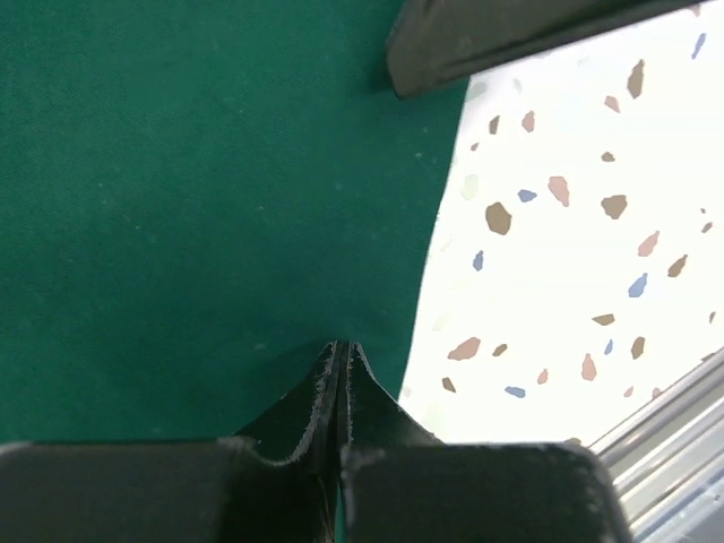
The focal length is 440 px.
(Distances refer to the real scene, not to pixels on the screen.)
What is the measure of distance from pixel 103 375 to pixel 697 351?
356 mm

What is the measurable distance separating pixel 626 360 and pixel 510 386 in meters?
0.09

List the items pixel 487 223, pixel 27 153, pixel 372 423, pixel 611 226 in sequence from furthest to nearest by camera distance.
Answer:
pixel 611 226 > pixel 487 223 > pixel 27 153 > pixel 372 423

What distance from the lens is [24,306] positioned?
5.90 inches

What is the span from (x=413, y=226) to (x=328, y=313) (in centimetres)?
5.0

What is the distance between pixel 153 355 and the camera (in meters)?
0.17

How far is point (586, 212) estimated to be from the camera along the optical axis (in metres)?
0.25

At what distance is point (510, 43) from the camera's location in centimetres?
10.6

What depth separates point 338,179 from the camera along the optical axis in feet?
0.55

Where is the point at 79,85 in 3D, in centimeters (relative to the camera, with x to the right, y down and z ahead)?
(-9.2, -6.0, 13.8)

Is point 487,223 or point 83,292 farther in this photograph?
point 487,223

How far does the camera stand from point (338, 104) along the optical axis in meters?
0.16

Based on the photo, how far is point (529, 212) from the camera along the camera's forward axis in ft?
0.78

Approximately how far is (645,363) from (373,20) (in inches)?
10.68

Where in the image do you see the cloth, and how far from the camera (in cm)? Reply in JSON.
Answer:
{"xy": [204, 192], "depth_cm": 15.6}

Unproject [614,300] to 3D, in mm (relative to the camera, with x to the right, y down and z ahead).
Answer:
(152, 16, 271)

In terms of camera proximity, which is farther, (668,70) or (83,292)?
(668,70)

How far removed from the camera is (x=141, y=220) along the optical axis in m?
0.15
